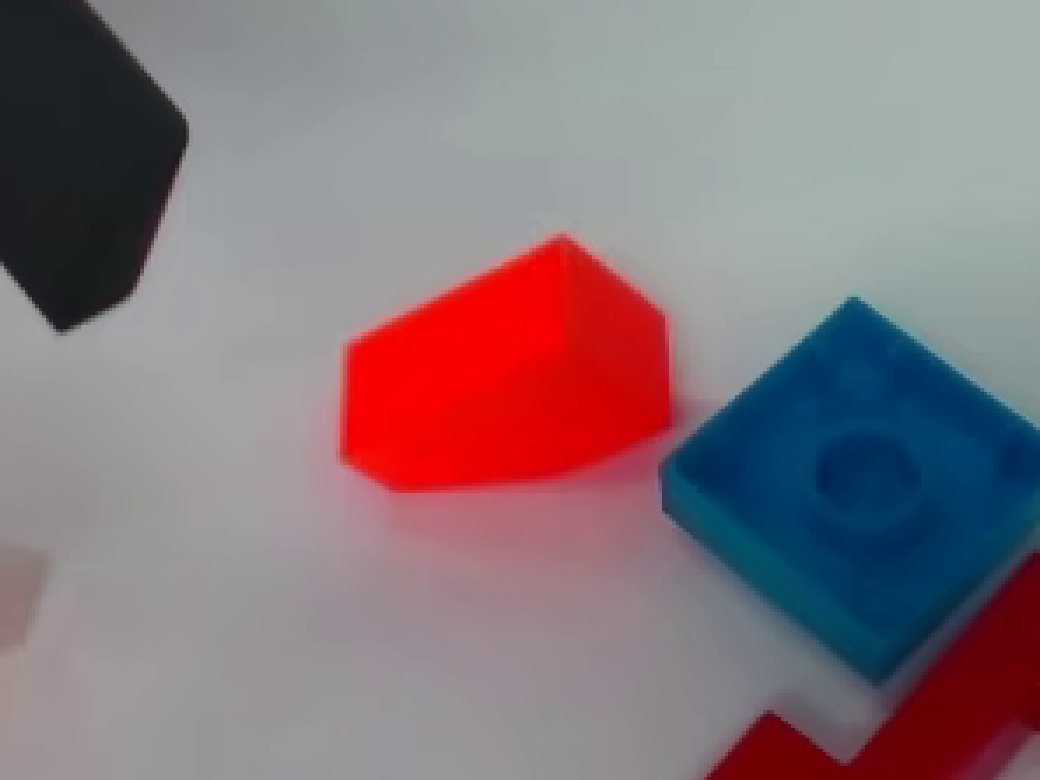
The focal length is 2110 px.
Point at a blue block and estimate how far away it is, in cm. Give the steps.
Location: (866, 477)
Edge pixels: (749, 385), (983, 580)
Span in pixels = sqrt((983 - 749)^2 + (580 - 385)^2) = 305 px
Actual span: about 3.4 cm
Depth = focal length * actual span / span in pixels = 2110 * 3.4 / 305 = 23.5 cm
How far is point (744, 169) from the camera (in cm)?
27.1
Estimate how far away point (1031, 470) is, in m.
0.23
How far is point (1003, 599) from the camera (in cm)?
21.7
